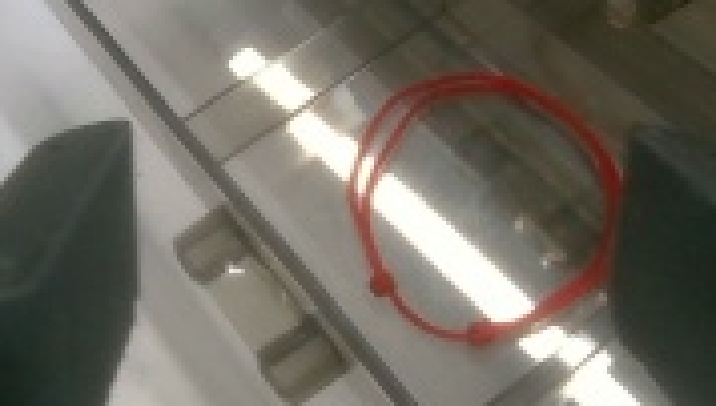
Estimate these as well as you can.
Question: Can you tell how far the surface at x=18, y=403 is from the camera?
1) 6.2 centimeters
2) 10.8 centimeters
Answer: 1)

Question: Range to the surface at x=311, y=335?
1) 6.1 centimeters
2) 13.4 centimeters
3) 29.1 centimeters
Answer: 2)

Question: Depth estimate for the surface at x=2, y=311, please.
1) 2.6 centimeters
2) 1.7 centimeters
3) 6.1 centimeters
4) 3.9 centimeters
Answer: 3)

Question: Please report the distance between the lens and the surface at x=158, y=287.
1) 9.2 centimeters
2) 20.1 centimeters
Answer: 2)

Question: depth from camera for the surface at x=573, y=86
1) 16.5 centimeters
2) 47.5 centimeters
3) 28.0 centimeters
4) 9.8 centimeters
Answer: 1)

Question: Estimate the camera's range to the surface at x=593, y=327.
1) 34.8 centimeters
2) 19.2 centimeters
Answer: 2)

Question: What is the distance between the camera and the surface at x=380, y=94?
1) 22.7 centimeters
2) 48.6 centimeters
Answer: 1)

